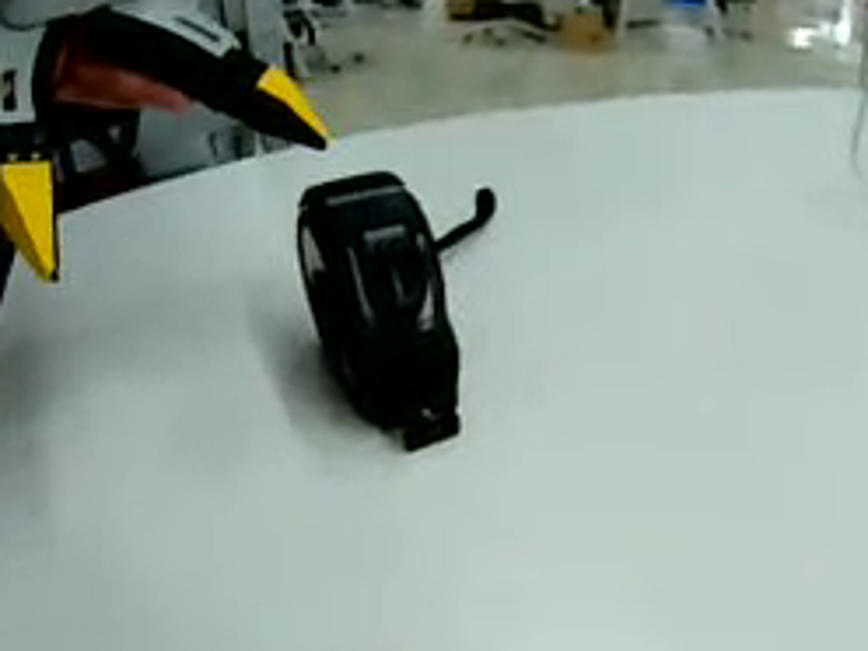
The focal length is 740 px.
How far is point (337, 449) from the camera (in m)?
0.281
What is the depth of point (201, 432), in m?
0.292
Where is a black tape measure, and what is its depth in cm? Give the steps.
Location: (372, 271)
Edge pixels: (361, 416), (401, 185)
Size in the image = √((401 - 361)² + (416 - 185)²) = 234 px
True size ≈ 9.2 cm
Depth = focal length · true size / size in the image = 740 · 9.2 / 234 = 29.1 cm
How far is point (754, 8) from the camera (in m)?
4.266
